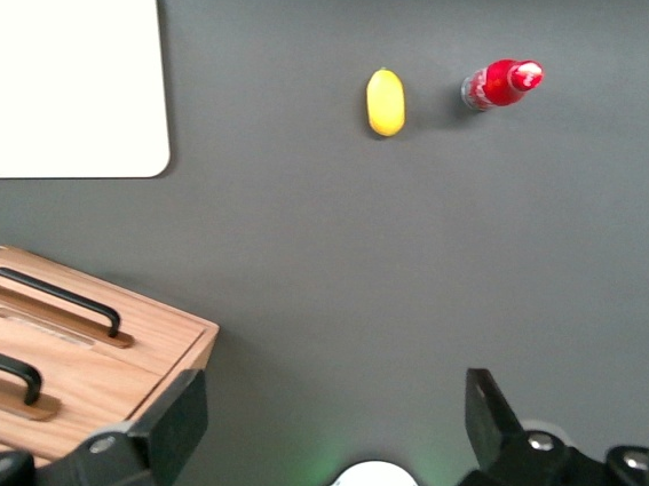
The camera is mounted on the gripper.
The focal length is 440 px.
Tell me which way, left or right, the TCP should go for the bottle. right
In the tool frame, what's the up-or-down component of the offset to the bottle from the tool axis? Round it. 16 centimeters up
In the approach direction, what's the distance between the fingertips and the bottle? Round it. 32 centimeters
